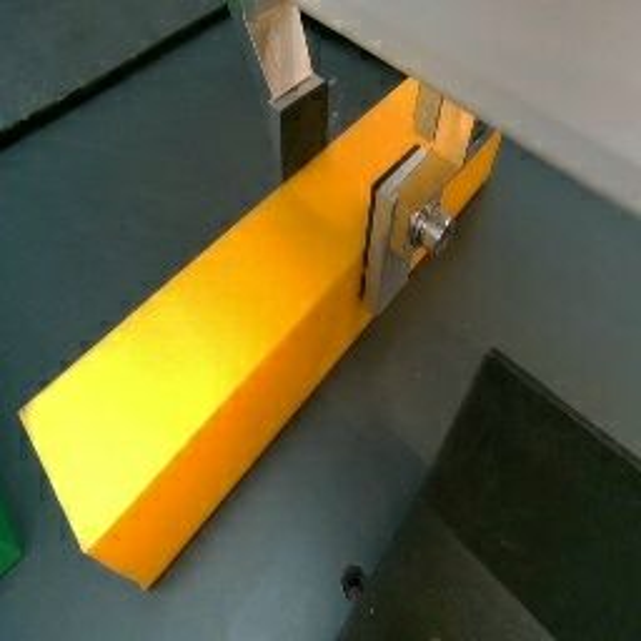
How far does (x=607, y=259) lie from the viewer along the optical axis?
17.1cm

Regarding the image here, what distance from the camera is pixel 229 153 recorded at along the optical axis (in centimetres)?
22.1

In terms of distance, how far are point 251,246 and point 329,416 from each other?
53 millimetres

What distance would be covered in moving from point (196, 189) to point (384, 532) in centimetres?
15.7

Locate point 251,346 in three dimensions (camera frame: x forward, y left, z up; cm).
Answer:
(10.6, 1.6, -0.5)

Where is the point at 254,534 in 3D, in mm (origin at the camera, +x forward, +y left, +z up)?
(123, 18, -50)

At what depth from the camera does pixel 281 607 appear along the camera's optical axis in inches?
4.44

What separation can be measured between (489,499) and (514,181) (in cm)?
14.0

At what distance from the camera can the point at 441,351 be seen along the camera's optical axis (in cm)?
15.2

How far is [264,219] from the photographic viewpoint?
0.419 ft

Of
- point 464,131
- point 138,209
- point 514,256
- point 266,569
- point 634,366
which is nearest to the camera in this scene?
point 464,131

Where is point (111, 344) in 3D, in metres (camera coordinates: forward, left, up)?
(0.103, 0.053, -0.004)

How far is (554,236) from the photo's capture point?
0.588 ft

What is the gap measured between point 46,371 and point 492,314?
0.181 meters

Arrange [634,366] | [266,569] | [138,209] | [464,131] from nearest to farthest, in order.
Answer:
[464,131], [266,569], [634,366], [138,209]

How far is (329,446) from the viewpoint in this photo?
5.33 inches

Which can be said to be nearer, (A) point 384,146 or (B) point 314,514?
(B) point 314,514

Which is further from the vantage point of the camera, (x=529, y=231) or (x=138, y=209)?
(x=138, y=209)

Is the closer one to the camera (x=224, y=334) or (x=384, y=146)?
(x=224, y=334)

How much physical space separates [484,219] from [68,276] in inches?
7.72

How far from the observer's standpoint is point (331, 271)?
0.119m

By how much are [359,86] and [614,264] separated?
6.34 inches

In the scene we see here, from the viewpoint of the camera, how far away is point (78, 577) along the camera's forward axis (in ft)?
0.389
